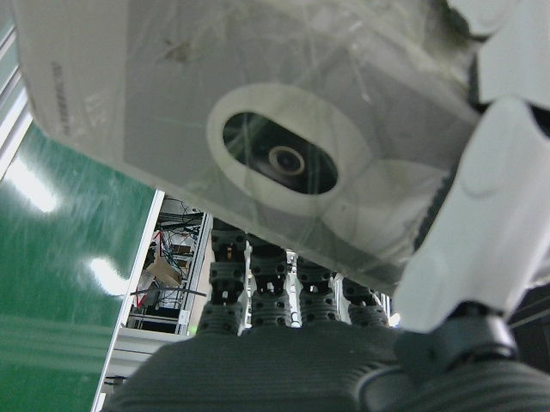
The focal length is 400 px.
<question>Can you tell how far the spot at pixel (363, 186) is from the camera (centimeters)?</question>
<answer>Maybe 10.3 centimeters.</answer>
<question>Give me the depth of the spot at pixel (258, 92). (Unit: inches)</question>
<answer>Around 3.7 inches.</answer>
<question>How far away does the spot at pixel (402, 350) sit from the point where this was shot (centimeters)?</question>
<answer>I'd estimate 7.4 centimeters.</answer>
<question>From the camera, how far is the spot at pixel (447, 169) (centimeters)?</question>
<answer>It's roughly 9.2 centimeters from the lens.</answer>
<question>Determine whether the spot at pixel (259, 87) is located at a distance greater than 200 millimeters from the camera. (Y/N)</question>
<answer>N.</answer>
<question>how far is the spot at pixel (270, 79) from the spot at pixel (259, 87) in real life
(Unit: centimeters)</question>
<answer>Roughly 0.4 centimeters.</answer>
